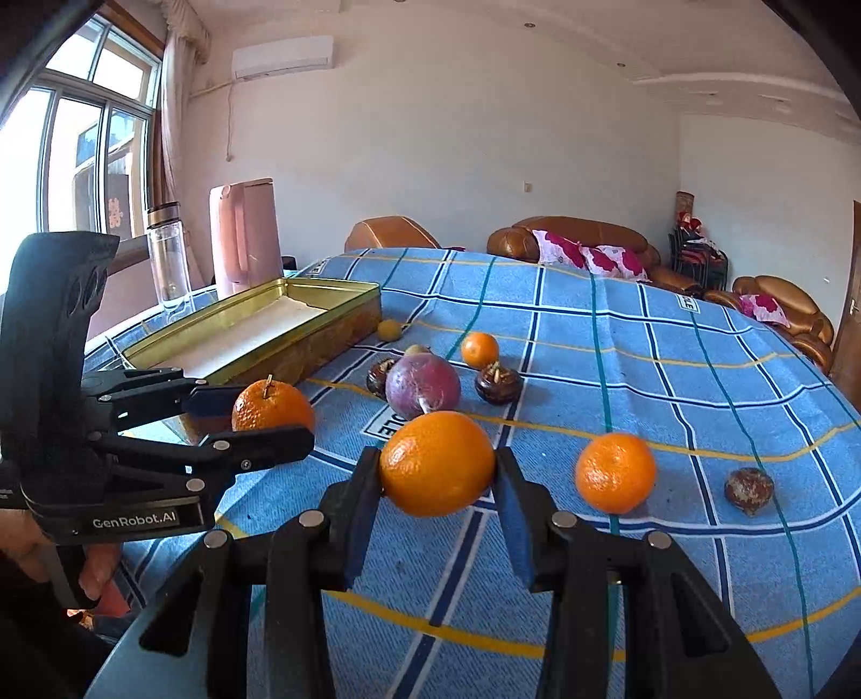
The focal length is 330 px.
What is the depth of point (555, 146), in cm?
244.0
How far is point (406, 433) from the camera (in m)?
0.108
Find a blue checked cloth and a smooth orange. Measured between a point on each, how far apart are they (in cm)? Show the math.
Blue checked cloth: pixel (619, 334), depth ≈ 36.6 cm
Smooth orange: pixel (437, 471), depth ≈ 9.8 cm
Offset across the image ≈ 24.3 cm
Depth offset = 36.6 − 9.8 = 26.8 cm
Total distance = √(offset across the image² + depth offset²) = √(24.3² + 26.8²) = 36.2 cm
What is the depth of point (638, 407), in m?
0.245
